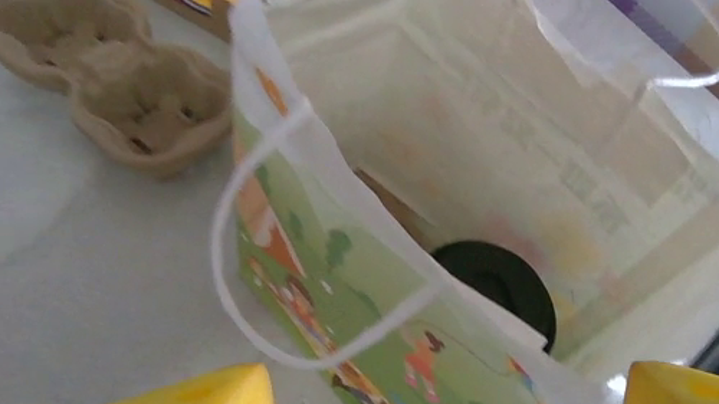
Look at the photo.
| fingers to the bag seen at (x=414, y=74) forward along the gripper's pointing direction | 0.273 meters |
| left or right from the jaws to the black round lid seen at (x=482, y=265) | right |
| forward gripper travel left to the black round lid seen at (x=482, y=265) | 0.207 meters |
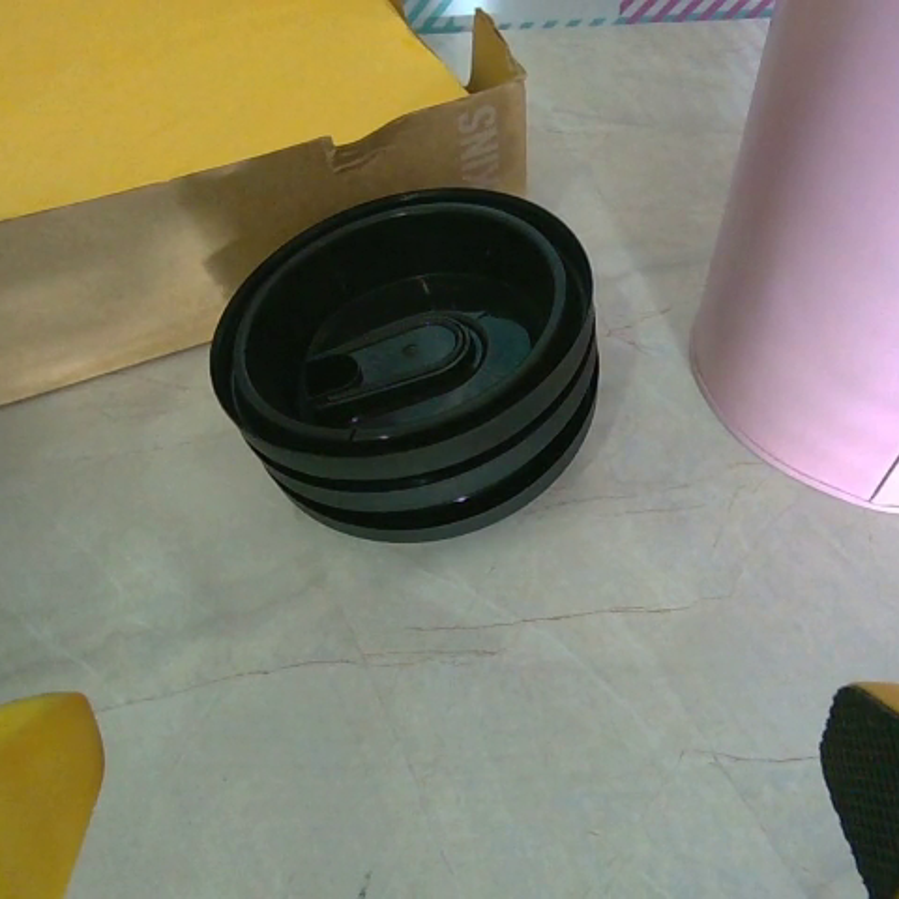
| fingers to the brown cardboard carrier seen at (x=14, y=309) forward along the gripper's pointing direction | 0.131 meters |
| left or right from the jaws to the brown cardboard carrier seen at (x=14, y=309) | left |
